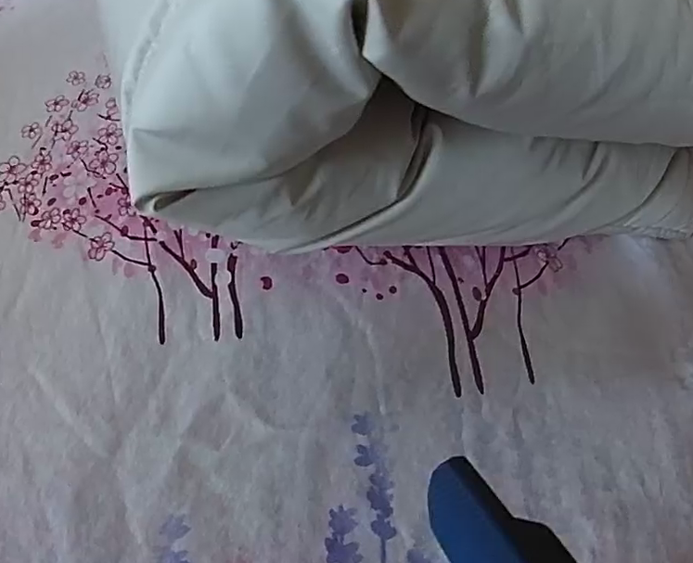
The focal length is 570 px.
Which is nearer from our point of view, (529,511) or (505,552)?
(505,552)

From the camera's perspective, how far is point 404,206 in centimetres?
14.0

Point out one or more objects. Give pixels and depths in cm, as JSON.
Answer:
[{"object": "folded coat", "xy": [384, 11], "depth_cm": 8.4}, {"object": "bed", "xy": [106, 354], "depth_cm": 15.1}]

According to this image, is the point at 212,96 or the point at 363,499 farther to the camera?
the point at 363,499

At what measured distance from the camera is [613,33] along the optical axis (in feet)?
0.337

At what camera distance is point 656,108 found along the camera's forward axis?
0.408 ft

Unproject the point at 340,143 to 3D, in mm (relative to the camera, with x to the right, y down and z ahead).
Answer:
(-1, -30, 121)

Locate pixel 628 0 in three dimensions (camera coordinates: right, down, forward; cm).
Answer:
(6.4, -5.8, 10.0)

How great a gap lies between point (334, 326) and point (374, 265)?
0.090ft

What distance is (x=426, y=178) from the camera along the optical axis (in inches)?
5.45

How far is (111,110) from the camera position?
0.695ft

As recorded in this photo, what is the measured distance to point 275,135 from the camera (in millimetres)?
101

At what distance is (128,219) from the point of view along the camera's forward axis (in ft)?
0.594

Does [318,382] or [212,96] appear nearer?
[212,96]

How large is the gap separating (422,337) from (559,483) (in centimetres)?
6.2

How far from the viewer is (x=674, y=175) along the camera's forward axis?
197 mm

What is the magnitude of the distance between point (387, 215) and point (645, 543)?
0.423 feet

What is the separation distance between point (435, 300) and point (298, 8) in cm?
11.5
